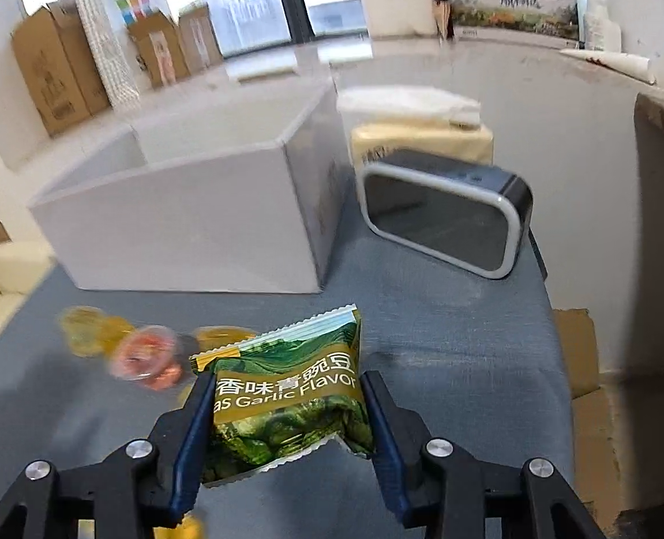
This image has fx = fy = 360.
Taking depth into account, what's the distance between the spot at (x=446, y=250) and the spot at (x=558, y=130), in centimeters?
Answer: 33.7 cm or so.
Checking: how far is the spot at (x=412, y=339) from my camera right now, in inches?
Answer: The spot at (x=412, y=339) sits about 8.8 in away.
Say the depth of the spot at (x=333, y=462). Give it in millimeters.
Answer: Somewhere near 168 mm.
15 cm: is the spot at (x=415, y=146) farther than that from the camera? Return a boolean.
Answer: true
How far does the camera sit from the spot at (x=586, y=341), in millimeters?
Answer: Estimated at 562 mm.
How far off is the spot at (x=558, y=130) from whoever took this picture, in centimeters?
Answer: Maybe 40.7 cm.
